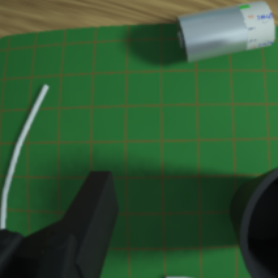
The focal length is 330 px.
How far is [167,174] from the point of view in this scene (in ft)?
0.733

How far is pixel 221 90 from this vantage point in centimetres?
22.5

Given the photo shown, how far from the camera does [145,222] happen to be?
8.73 inches

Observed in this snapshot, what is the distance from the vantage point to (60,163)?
233 mm

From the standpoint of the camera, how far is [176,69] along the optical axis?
0.755 ft

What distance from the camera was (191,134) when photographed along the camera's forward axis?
0.224m

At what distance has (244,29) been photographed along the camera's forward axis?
0.196 meters
